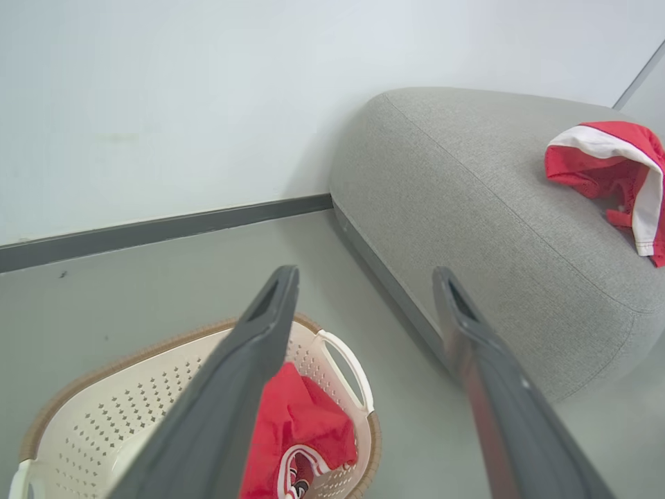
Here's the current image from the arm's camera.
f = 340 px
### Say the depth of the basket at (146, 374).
I'd say 36.5 cm.

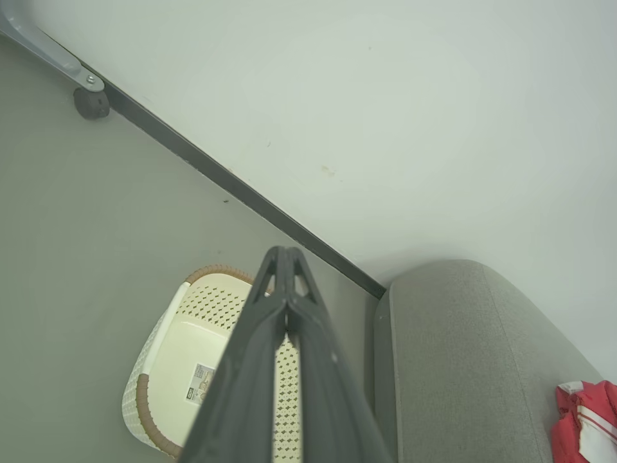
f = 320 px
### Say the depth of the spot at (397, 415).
I'd say 57.4 cm.

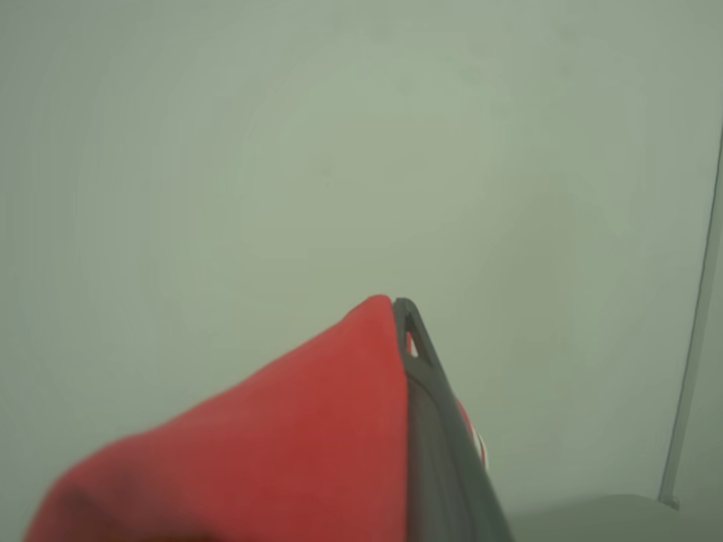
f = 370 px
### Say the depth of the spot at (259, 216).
I'd say 45.6 cm.

